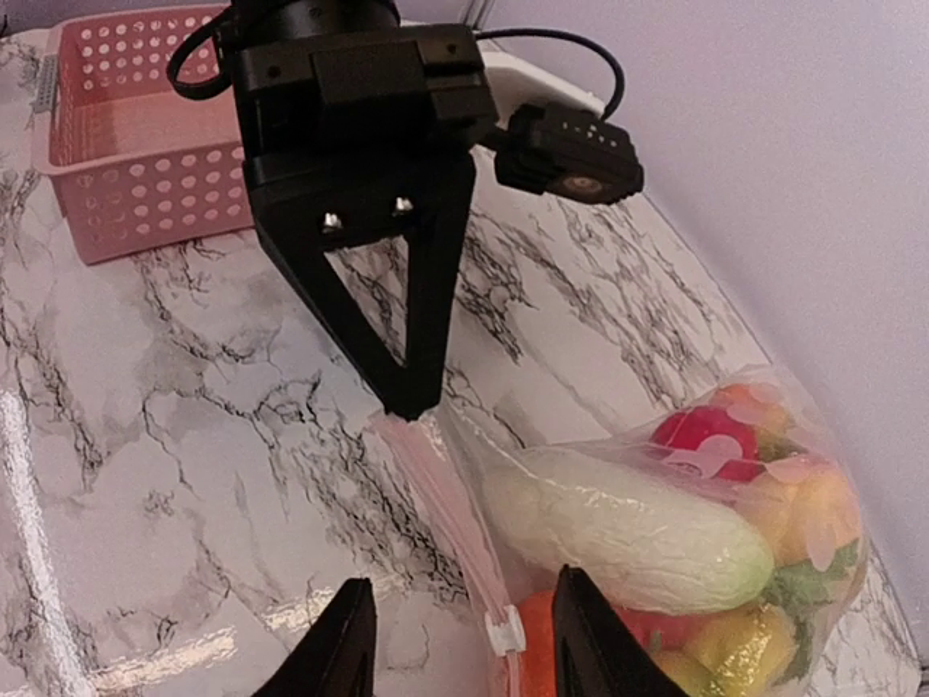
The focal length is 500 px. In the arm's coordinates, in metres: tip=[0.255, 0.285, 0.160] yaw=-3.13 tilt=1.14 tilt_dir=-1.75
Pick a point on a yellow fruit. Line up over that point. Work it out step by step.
Yellow fruit: at (746, 646)
Spot straight below the gripper: (338, 630)
Offset right in the picture ≈ 0.142 m
Offset up in the picture ≈ -0.022 m
Picture right, in the arm's axes = (cos(yaw), sin(yaw)) = (cos(-3.13), sin(-3.13)) = (-1.000, -0.012)
Picture up, in the arm's axes = (-sin(yaw), cos(yaw)) = (0.012, -1.000)
Move = offset right × picture right + offset up × picture up = 0.142 × (-1.000, -0.012) + (-0.022) × (0.012, -1.000) = (-0.142, 0.020) m
New position = tip + move = (0.255, 0.285) + (-0.142, 0.020) = (0.113, 0.305) m
Length of the move = √((-0.142)² + 0.020²) = 0.143 m
Lined up before moving (within 0.02 m)? 0.143 ≥ 0.02, so no
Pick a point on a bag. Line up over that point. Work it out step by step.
Bag: at (711, 519)
Spot straight below the gripper: (338, 630)
Offset right in the picture ≈ 0.106 m
Offset up in the picture ≈ 0.029 m
Picture right, in the arm's axes = (cos(yaw), sin(yaw)) = (cos(-3.13), sin(-3.13)) = (-1.000, -0.012)
Picture up, in the arm's axes = (-sin(yaw), cos(yaw)) = (0.012, -1.000)
Move = offset right × picture right + offset up × picture up = 0.106 × (-1.000, -0.012) + 0.029 × (0.012, -1.000) = (-0.106, -0.030) m
New position = tip + move = (0.255, 0.285) + (-0.106, -0.030) = (0.149, 0.255) m
Length of the move = √((-0.106)² + (-0.030)²) = 0.110 m
Lined up before moving (within 0.02 m)? 0.110 ≥ 0.02, so no
